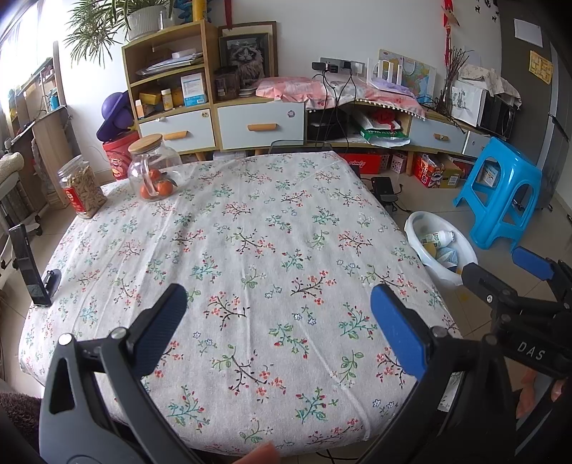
Prompt: Along the viewing direction, how far away is the point at (211, 190) (inches)? No need to be exact.
Response: 18in

Prompt: How far is the point at (154, 59) from where the picture was taken (inches)? No need to be exact.
Response: 28in

Prompt: what depth is the point at (170, 82) at
Measure in inches. No need to be exact.
Response: 32in

Prompt: Please determine how far apart the point at (154, 59) and the point at (285, 115) are. Measure in inches. No need to be exact.
Response: 29in

Prompt: What is the distance between the camera and the point at (285, 115) (inches)? No need to be exact.
Response: 33in

